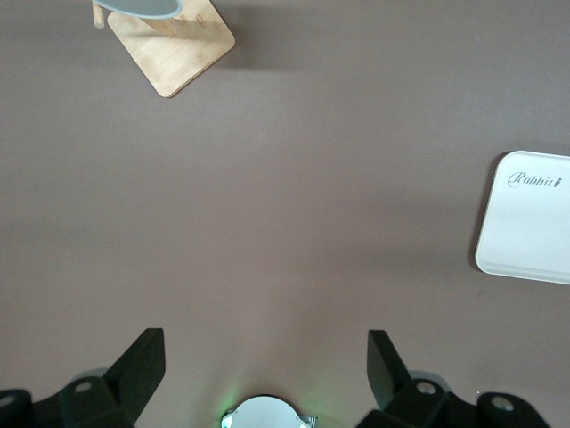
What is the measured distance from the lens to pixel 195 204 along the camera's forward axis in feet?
2.091

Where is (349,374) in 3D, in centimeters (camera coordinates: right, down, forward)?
(12.4, 31.5, 68.8)

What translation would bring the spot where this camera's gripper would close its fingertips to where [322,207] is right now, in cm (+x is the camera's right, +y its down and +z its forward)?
(7.3, -8.1, 45.9)

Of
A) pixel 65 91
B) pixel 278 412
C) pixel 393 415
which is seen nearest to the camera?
pixel 393 415

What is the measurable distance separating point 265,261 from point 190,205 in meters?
0.175

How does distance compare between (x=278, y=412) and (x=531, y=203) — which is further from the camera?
(x=278, y=412)

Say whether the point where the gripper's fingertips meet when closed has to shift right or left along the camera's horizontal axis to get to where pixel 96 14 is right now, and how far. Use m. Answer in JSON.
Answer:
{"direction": "left", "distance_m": 0.193}

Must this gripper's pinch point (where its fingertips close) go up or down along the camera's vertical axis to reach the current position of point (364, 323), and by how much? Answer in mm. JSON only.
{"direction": "down", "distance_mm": 141}

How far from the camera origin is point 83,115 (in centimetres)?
61.7

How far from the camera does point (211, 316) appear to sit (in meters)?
0.681

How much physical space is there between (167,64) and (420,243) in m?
0.544

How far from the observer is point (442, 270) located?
634 millimetres

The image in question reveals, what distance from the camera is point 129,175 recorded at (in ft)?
2.079

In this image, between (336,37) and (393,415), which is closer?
(393,415)

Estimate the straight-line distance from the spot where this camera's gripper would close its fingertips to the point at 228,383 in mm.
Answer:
623

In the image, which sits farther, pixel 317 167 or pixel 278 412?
pixel 278 412

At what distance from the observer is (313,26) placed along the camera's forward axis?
0.565 m

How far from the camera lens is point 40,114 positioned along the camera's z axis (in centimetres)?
62.1

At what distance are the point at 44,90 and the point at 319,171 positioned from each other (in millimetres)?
512

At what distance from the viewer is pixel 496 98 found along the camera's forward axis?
0.569 m

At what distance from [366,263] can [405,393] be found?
1.797ft

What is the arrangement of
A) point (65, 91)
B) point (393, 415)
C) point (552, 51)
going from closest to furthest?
point (393, 415) < point (552, 51) < point (65, 91)

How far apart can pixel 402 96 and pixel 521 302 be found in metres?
0.439

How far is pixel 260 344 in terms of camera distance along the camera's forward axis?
687mm

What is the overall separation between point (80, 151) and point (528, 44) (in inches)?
31.02

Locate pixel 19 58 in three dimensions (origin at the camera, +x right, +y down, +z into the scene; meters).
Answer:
(-0.473, -0.280, 0.604)

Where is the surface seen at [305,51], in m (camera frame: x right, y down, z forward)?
(0.030, -0.277, 0.573)
